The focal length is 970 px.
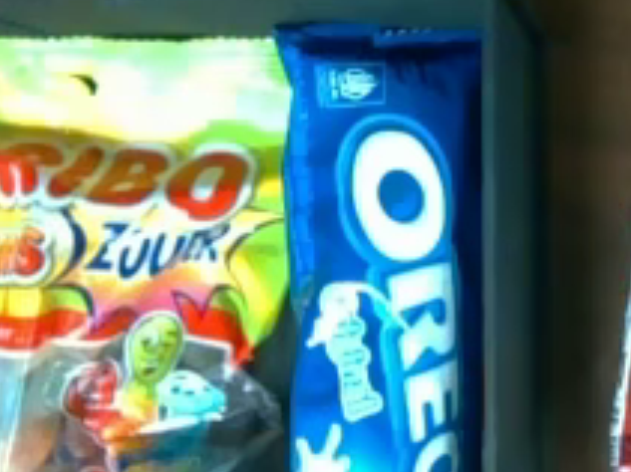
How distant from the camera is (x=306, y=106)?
234 millimetres

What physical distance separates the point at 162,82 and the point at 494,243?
117 millimetres

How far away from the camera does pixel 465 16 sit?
0.208m

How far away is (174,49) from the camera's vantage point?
0.258 metres

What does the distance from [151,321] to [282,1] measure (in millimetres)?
96

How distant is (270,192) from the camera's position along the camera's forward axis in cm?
25.7

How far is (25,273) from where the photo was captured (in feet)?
0.890

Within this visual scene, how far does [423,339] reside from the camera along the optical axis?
0.733 ft

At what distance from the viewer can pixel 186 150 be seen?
0.265 m

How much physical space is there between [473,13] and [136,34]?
3.55 inches

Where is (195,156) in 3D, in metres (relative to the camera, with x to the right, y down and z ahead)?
(-0.029, -0.020, 0.263)

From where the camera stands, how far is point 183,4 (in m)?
0.214

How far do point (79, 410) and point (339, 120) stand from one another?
0.106 m

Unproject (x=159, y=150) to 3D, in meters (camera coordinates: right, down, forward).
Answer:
(-0.038, -0.022, 0.266)

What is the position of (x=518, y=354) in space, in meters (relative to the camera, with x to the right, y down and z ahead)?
(0.046, 0.026, 0.213)

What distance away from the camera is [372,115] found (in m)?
0.226
